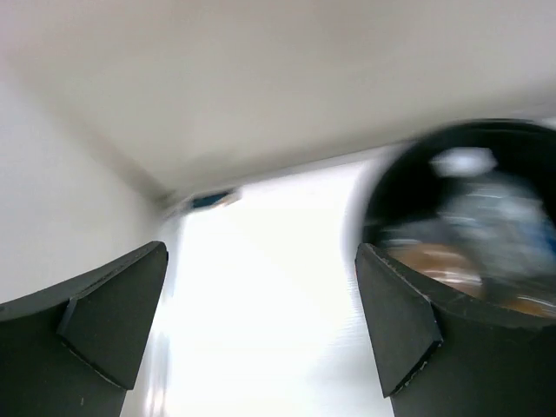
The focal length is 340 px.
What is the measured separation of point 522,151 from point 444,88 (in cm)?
24.6

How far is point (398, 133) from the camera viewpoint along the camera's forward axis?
614 millimetres

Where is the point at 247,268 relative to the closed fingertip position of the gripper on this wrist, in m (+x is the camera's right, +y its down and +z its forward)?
(-0.038, 0.083, 0.460)

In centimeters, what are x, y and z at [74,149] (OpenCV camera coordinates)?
(-30.9, -9.7, 53.0)

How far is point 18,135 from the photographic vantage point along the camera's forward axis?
17.37 inches

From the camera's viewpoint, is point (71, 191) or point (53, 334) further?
point (71, 191)

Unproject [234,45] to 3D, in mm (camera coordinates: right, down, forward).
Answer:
(-48, -219, 447)

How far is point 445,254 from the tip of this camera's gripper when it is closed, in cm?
27.4

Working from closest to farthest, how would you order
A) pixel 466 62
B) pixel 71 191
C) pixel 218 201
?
pixel 466 62 < pixel 71 191 < pixel 218 201

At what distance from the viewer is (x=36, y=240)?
0.446 m

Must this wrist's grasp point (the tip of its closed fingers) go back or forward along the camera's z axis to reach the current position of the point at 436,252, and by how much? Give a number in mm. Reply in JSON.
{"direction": "forward", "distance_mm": 205}

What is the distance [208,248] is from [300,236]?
177 mm

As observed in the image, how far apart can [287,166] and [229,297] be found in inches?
10.79

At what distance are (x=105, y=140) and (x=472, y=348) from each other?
650 millimetres

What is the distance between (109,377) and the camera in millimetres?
101

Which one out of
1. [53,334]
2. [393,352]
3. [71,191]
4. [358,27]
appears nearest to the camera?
[53,334]

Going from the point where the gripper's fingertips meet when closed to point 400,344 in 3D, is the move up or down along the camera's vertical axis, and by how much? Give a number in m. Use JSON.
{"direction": "down", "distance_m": 0.021}

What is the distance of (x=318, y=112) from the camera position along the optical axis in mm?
561

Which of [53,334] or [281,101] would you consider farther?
[281,101]

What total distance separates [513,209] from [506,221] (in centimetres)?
1.2

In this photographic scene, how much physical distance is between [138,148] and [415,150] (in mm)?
498

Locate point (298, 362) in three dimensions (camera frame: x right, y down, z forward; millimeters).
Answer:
(41, 231, 519)

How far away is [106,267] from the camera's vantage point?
0.111m

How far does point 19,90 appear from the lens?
451 mm

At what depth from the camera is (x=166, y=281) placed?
67.0 cm

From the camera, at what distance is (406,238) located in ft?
1.239

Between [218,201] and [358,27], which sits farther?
[218,201]
